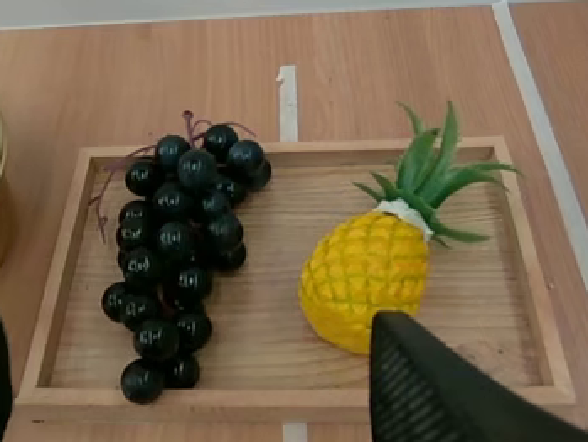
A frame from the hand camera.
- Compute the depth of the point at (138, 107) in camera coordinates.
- Around 45.0 cm.
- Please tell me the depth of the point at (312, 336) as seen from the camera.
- Roughly 34.5 cm from the viewpoint.
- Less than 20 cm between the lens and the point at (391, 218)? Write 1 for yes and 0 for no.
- 0
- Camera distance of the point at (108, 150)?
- It's 39.8 cm away.
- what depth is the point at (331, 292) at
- Roughly 29.9 cm.
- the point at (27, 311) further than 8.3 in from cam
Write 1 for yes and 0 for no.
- 1
